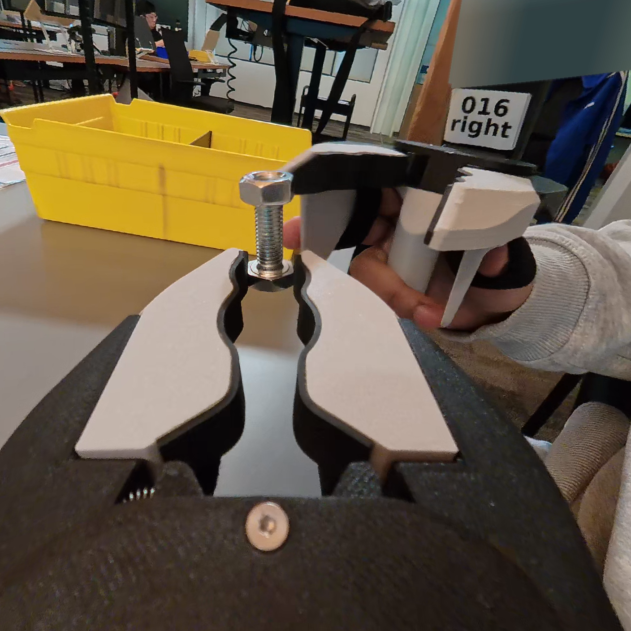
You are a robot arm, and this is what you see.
The distance between the lens and point x=45, y=177 is 11.9 inches.
The distance between the camera and point x=360, y=275 comes out to 8.4 inches.
In camera coordinates, point x=161, y=143 has a depth of 11.1 inches.
